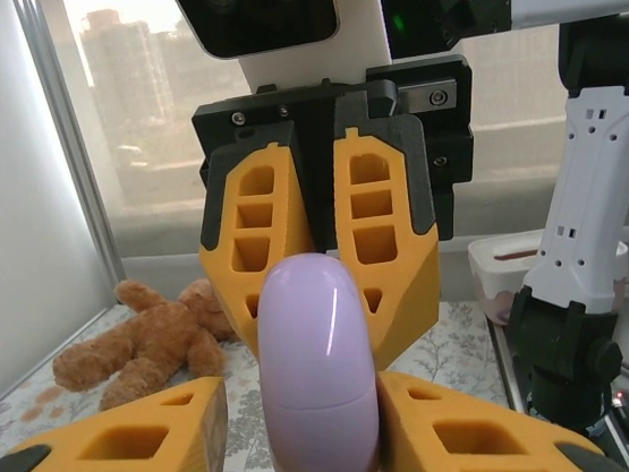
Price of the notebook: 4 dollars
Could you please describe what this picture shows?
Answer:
Two robot grippers with orange jaws meet at a smooth light purple object, with a brown plush toy lying on a patterned surface behind them.
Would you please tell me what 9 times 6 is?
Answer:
It is 54.
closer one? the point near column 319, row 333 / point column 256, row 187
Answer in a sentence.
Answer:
Depth-wise, of the point near column 319, row 333 and point column 256, row 187, the nearer is the point near column 319, row 333.
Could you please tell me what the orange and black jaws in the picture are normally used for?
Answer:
They are normally used for gripping and holding objects.
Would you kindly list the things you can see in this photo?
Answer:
I can see orange and black gripper jaws, a smooth light purple rounded object, robot arm parts, a brown plush toy, a white container and a floral-patterned surface.
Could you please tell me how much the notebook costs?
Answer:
The notebook costs 4 dollars.
